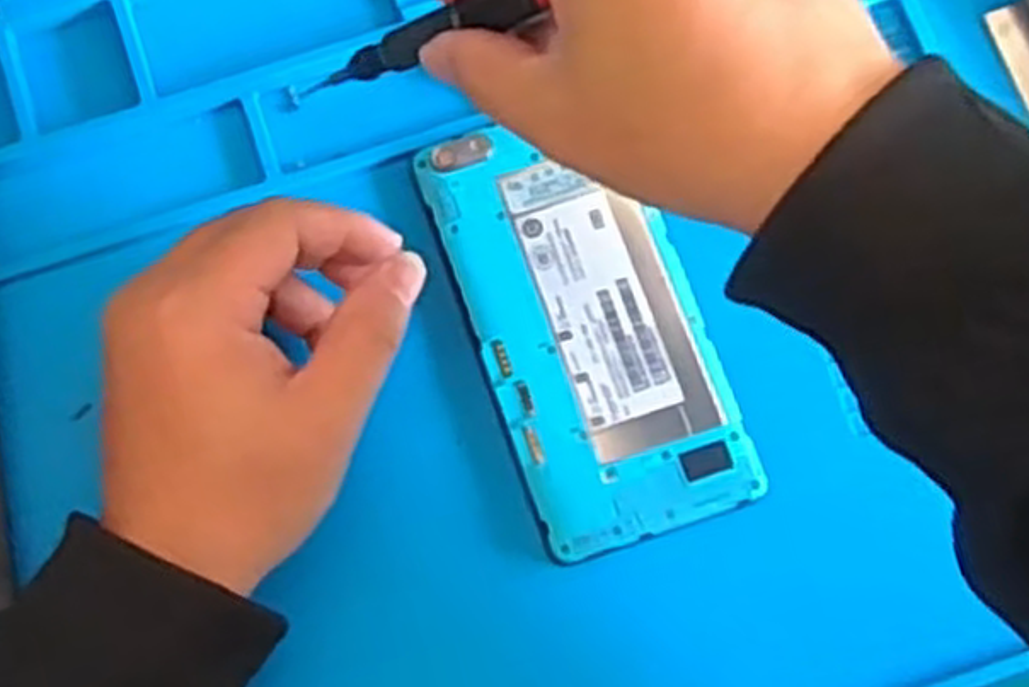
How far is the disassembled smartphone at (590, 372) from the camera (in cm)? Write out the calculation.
Edge pixels: (496, 127), (645, 540)
True span across the view ≈ 13.9 cm
Apparent span = √((645 - 496)² + (540 - 127)²) = 439 px
Focal length ≈ 1190 px
Distance = focal length · true span / apparent span = 1190 · 13.9 / 439 = 37.7 cm
